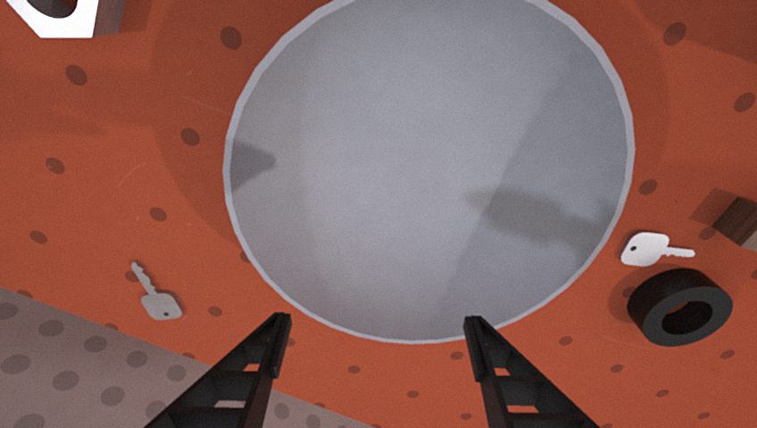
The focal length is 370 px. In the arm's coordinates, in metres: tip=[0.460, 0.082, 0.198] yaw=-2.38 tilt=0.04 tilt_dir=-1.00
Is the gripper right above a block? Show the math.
Block: at (739, 223)
Spot straight below the gripper: (378, 188)
Error right in the picture ≈ 0.214 m
Error up in the picture ≈ -0.016 m
Picture right, in the arm's axes = (cos(yaw), sin(yaw)) = (cos(-2.38), sin(-2.38)) = (-0.724, -0.690)
Picture up, in the arm's axes = (-sin(yaw), cos(yaw)) = (0.690, -0.724)
Move = error right × picture right + error up × picture up = 0.214 × (-0.724, -0.690) + (-0.016) × (0.690, -0.724) = (-0.166, -0.136) m
Target = tip + move = (0.460, 0.082) + (-0.166, -0.136) = (0.294, -0.054) m
Length of the move = √((-0.166)² + (-0.136)²) = 0.215 m
Lined up (within 0.02 m)? 0.215 ≥ 0.02, so no
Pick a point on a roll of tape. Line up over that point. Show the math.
Roll of tape: at (686, 317)
Spot straight below the gripper: (378, 188)
Error right in the picture ≈ 0.221 m
Error up in the picture ≈ -0.097 m
Picture right, in the arm's axes = (cos(yaw), sin(yaw)) = (cos(-2.38), sin(-2.38)) = (-0.724, -0.690)
Picture up, in the arm's axes = (-sin(yaw), cos(yaw)) = (0.690, -0.724)
Move = error right × picture right + error up × picture up = 0.221 × (-0.724, -0.690) + (-0.097) × (0.690, -0.724) = (-0.227, -0.082) m
Target = tip + move = (0.460, 0.082) + (-0.227, -0.082) = (0.233, 0.000) m
Length of the move = √((-0.227)² + (-0.082)²) = 0.241 m
Lined up to begin with (within 0.02 m)? 0.241 ≥ 0.02, so no
